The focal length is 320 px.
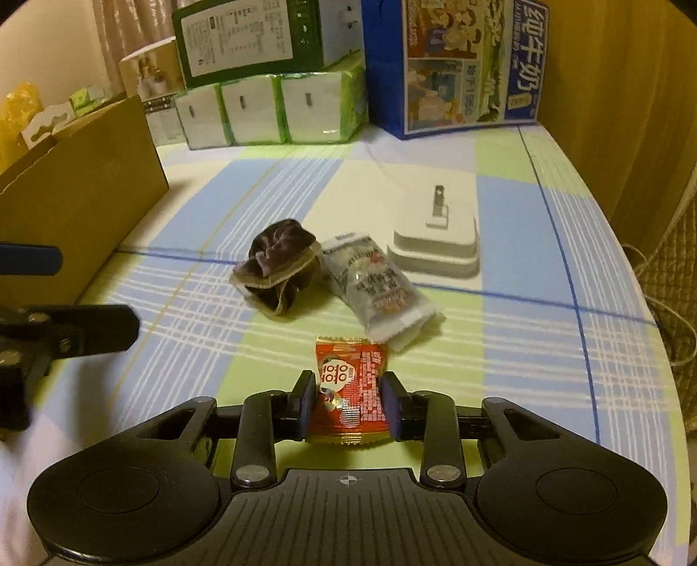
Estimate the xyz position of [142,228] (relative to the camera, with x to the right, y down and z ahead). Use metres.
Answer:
(-0.218, -0.078, 0.293)

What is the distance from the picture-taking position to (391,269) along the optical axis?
7.87 inches

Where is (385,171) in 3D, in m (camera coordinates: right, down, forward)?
(0.040, -0.135, 0.320)

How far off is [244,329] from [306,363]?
5.0 centimetres

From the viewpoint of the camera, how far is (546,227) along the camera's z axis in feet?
0.83

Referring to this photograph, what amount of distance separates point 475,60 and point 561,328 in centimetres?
35.5

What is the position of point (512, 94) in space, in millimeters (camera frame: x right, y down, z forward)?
(247, -309, 369)

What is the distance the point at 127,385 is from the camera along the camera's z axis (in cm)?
17.7

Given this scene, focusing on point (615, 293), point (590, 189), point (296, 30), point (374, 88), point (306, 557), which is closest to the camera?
point (306, 557)

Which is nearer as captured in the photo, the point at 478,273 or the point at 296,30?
the point at 478,273

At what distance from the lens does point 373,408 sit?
5.21 inches

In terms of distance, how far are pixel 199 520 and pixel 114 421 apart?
0.575ft

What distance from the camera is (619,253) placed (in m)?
0.23

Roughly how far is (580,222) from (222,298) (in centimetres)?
33.1

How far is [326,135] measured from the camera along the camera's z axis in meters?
0.36

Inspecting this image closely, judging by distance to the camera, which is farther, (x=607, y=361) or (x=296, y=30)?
(x=296, y=30)

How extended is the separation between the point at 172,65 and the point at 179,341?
0.43 m

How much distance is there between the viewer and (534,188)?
0.969 ft

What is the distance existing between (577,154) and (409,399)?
66.2 cm

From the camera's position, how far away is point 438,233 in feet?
0.68

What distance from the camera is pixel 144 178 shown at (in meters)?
0.29

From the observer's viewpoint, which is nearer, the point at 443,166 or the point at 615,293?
the point at 615,293

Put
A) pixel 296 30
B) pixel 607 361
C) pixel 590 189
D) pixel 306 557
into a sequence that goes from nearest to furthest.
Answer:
pixel 306 557 < pixel 607 361 < pixel 296 30 < pixel 590 189
